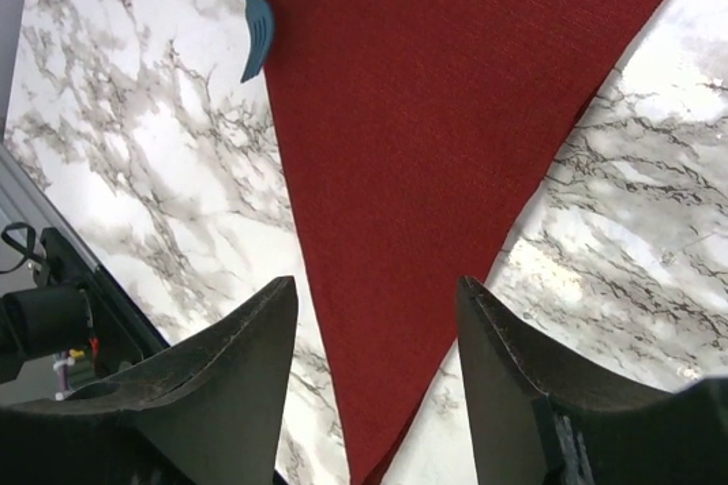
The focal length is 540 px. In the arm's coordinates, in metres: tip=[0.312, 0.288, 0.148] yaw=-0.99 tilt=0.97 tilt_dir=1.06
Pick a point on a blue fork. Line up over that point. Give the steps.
Blue fork: at (261, 19)
Where the gripper would land: (536, 247)
Offset right in the picture ~ -0.161 m
Offset up in the picture ~ 0.132 m
Picture right, in the arm's axes = (cos(yaw), sin(yaw)) = (cos(-0.99), sin(-0.99)) = (0.549, -0.836)
Picture up, in the arm's axes = (-sin(yaw), cos(yaw)) = (0.836, 0.549)
Move = offset right * picture right + offset up * picture up = -0.161 * (0.549, -0.836) + 0.132 * (0.836, 0.549) = (0.022, 0.207) m
Goal = tip + move = (0.312, 0.288) + (0.022, 0.207) = (0.334, 0.495) m
Length of the move = sqrt(0.022**2 + 0.207**2) = 0.208 m
Lined up before the move (within 0.02 m)? 0.208 >= 0.02, so no
